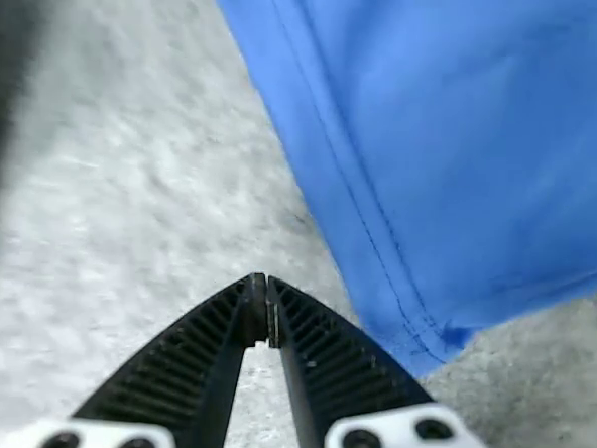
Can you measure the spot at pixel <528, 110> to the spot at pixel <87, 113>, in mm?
About 124 mm.
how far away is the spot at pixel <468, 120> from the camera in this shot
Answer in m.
About 0.13 m.
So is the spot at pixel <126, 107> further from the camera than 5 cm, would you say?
Yes.
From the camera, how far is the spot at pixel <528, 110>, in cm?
About 12 cm.
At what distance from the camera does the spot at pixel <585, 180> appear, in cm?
About 13 cm.
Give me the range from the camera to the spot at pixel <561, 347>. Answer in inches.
About 6 in.
